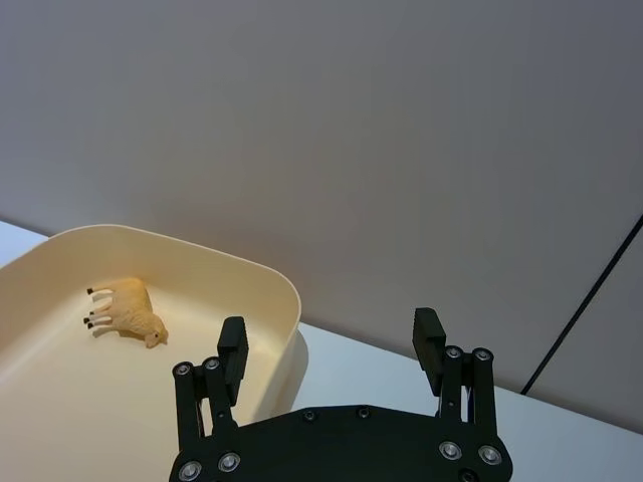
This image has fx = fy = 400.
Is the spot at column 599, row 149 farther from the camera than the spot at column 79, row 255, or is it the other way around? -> The spot at column 79, row 255
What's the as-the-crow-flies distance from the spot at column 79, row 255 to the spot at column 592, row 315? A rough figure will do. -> Roughly 44 cm
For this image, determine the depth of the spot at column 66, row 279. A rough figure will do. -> Roughly 37 cm
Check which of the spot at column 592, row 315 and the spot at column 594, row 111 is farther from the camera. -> The spot at column 592, row 315
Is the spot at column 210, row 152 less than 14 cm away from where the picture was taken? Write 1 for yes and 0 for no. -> 0
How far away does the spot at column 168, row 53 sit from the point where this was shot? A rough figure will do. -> Roughly 28 cm
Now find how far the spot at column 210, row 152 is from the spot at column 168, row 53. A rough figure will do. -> Roughly 8 cm
